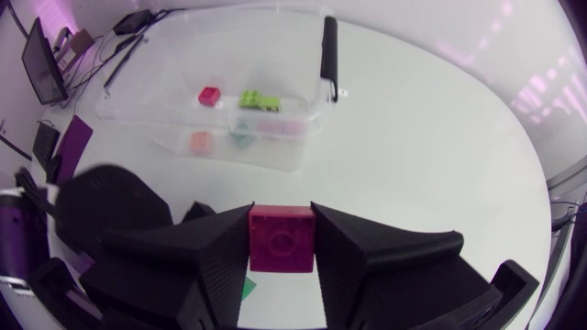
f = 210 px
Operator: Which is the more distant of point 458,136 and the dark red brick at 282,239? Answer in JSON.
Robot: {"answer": "point 458,136"}
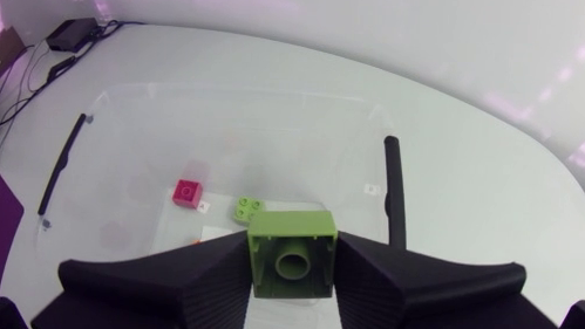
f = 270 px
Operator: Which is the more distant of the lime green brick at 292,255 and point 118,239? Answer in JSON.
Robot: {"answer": "point 118,239"}
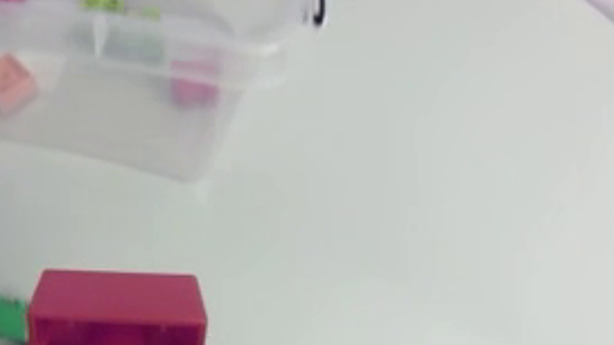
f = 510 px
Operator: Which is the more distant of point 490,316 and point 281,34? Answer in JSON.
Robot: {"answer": "point 490,316"}
